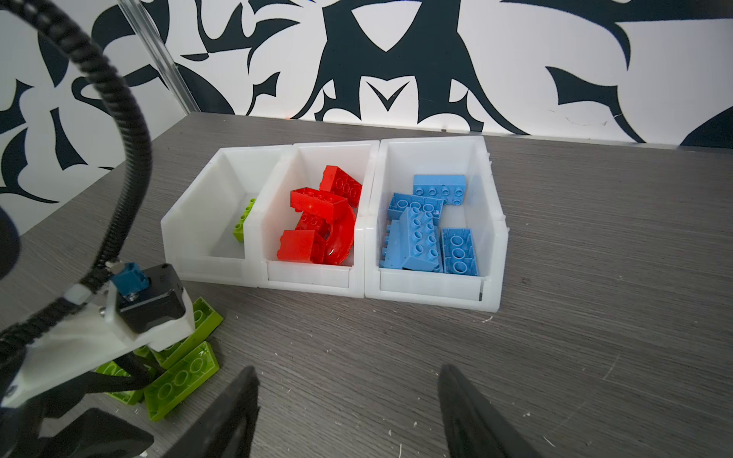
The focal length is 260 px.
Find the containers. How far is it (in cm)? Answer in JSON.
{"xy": [309, 278], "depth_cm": 26.4}
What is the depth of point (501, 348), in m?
0.232
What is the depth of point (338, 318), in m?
0.273
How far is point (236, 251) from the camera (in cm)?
35.5
